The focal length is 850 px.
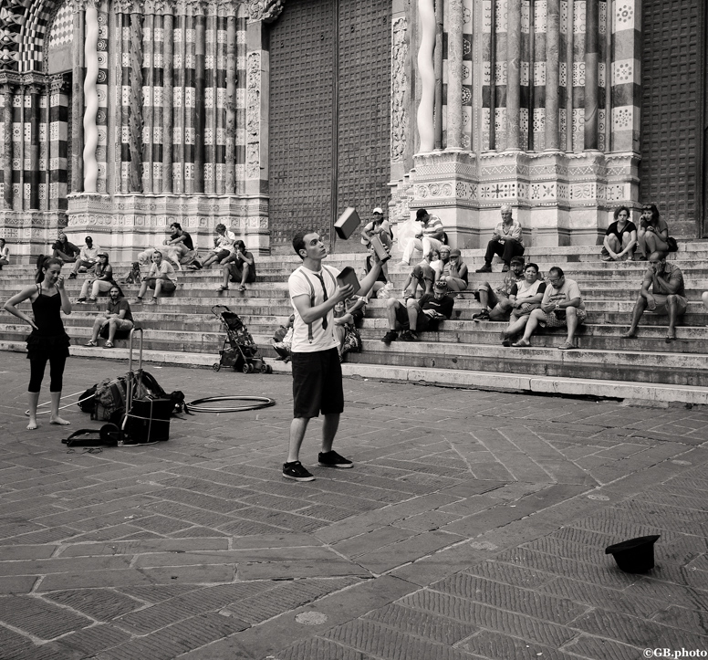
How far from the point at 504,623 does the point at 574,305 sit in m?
8.31

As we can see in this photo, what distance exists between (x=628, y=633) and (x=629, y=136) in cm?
1461

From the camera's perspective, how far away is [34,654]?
318 centimetres

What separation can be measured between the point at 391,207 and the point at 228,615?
1640cm

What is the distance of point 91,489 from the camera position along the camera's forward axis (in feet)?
18.6

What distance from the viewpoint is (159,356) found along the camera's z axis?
47.5 ft

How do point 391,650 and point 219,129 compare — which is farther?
point 219,129

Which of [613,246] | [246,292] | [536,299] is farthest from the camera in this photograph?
[246,292]

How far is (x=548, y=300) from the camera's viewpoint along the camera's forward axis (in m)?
11.7

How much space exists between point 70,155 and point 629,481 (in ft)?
79.2

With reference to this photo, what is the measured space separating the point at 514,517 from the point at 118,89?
2022cm

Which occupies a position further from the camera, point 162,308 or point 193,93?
point 193,93

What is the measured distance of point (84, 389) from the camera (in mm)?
10695

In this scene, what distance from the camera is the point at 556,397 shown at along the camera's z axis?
389 inches

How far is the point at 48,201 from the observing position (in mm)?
25875

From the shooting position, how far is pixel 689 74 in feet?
53.3

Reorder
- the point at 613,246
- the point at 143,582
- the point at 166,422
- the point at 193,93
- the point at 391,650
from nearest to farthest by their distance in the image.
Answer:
the point at 391,650 < the point at 143,582 < the point at 166,422 < the point at 613,246 < the point at 193,93

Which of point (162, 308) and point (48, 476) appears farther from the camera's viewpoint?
point (162, 308)

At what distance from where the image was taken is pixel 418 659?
10.4ft

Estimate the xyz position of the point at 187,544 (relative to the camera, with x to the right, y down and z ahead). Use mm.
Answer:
(-872, 1123, 4461)

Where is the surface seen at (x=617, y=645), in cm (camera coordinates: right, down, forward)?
(101, 121, 325)

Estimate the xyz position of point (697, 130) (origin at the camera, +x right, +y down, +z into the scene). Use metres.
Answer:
(6.53, -3.80, 16.17)

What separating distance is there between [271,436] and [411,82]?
42.3ft
